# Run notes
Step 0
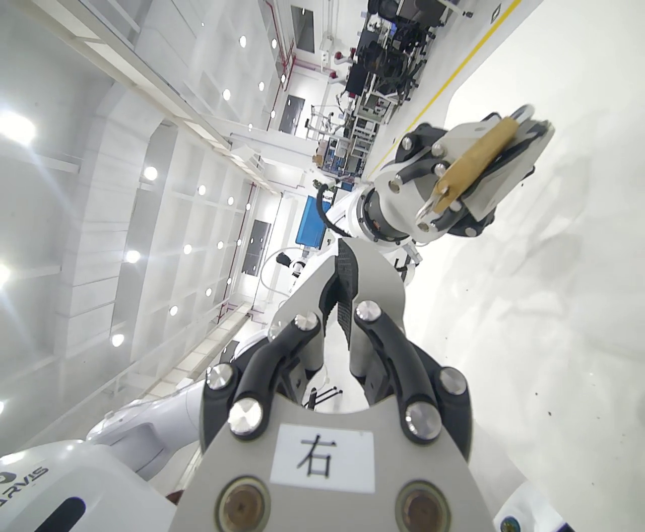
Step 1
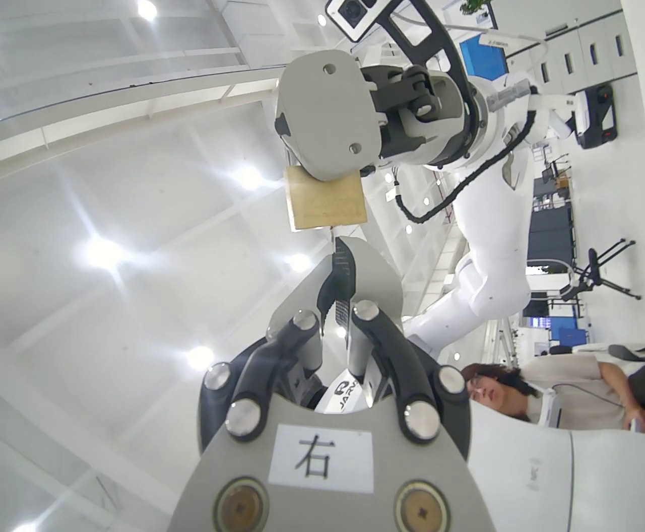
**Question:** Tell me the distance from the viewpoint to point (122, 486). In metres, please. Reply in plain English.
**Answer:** Estimated at 3.17 m.

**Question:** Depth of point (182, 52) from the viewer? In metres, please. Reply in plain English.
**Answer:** I'd say 3.49 m.

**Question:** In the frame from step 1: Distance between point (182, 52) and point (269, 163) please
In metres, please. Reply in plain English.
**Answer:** It's about 2.20 m.

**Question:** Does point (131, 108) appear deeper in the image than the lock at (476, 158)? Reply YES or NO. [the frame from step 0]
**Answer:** YES

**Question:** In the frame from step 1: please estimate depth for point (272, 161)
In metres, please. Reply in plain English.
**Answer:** About 4.88 m from the camera.

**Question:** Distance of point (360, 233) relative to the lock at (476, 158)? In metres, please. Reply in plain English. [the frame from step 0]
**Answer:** Around 0.17 m, point to point.

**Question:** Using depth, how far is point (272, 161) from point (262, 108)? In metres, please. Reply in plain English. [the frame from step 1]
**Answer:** Around 1.04 m, point to point.

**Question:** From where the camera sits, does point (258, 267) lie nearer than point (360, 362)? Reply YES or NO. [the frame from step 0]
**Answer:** NO

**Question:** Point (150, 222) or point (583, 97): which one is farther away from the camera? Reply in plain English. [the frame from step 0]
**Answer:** Point (150, 222) sits farther back.

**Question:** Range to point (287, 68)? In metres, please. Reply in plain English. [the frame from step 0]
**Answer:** Roughly 6.40 m from the viewpoint.

